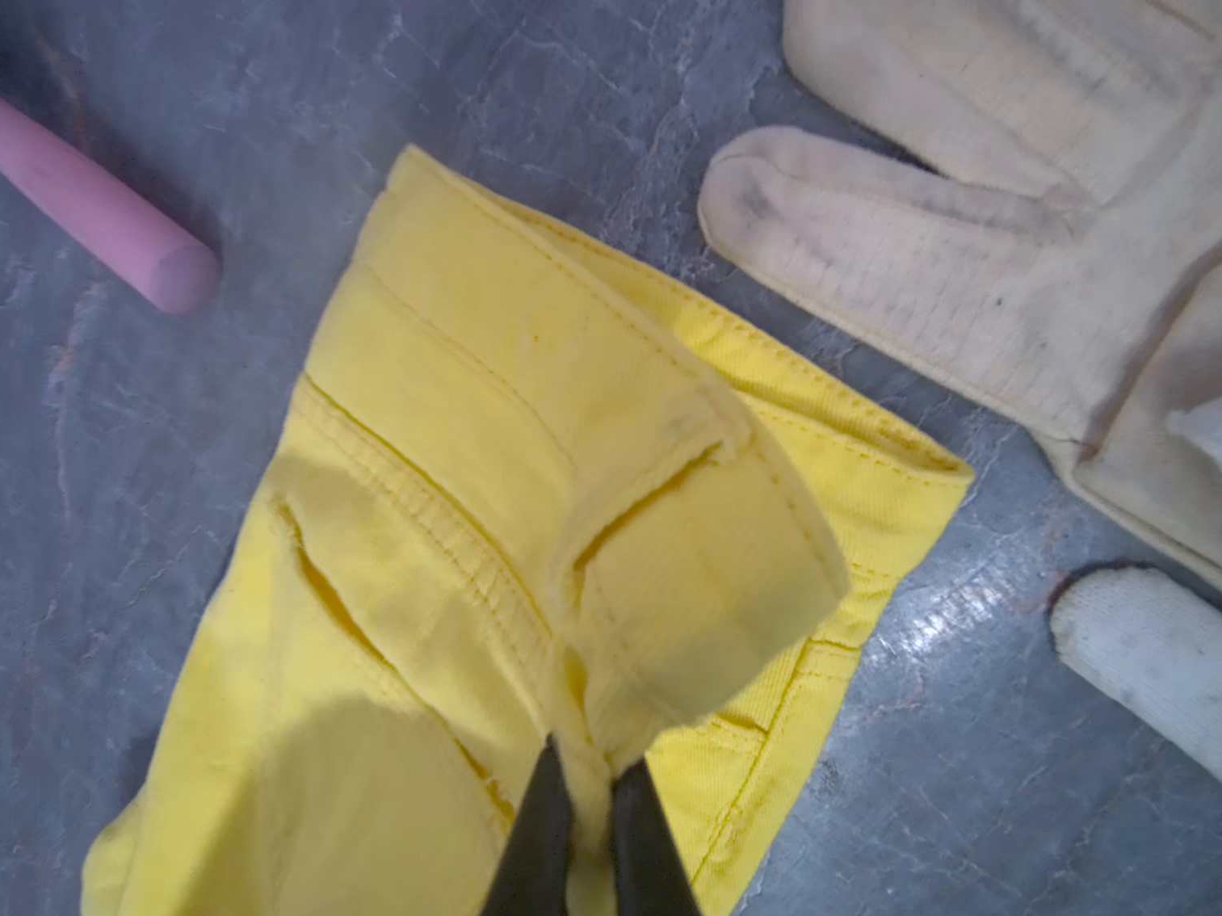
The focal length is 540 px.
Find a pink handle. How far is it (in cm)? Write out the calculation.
Pixel: (111, 220)
Endpoints: (45, 213), (89, 159)
Size in the image = sqrt((89 - 45)^2 + (213 - 159)^2) = 70 px
Real size: about 2.2 cm
Distance from the camera = focal length * real size / size in the image = 540 * 2.2 / 70 = 17.0 cm
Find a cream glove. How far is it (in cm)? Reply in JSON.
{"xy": [1113, 267], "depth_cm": 12.7}
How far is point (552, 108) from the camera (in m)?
0.159
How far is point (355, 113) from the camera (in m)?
0.174
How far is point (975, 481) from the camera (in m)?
0.151
